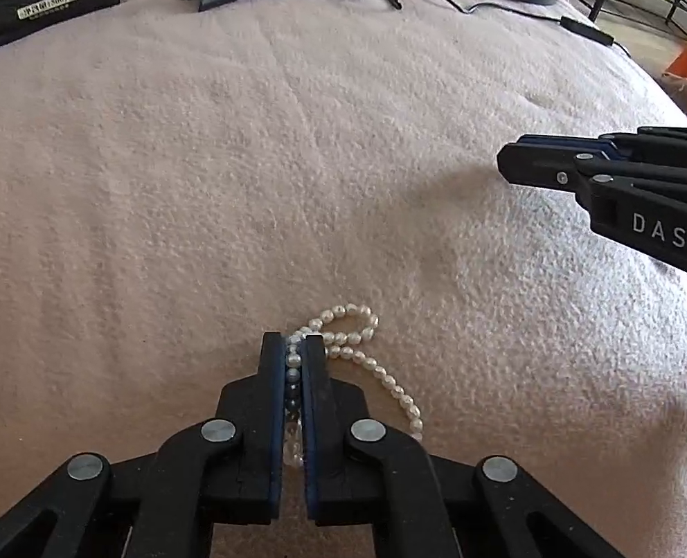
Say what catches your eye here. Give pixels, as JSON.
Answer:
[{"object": "pearl necklace", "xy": [370, 365]}]

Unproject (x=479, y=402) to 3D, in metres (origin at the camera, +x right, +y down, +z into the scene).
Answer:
(0.047, 0.043, 0.138)

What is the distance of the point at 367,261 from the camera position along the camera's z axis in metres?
0.158

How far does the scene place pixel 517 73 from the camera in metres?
0.256

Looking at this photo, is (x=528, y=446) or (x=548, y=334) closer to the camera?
(x=528, y=446)

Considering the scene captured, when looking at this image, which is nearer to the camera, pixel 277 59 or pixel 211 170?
pixel 211 170

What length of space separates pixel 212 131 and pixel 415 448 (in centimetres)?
15.9

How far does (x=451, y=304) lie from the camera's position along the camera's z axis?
15.5 cm

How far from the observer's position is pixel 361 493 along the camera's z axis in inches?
2.66

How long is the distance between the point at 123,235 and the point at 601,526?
8.41 inches

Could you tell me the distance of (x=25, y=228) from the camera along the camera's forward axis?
0.449 feet

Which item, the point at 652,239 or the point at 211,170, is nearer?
the point at 652,239

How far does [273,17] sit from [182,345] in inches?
8.80

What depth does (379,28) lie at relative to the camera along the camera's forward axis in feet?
0.832

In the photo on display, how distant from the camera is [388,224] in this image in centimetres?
16.8

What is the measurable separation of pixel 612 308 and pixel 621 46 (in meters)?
0.386

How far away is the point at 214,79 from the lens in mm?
198

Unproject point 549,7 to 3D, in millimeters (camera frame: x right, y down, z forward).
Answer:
(238, -285, 360)
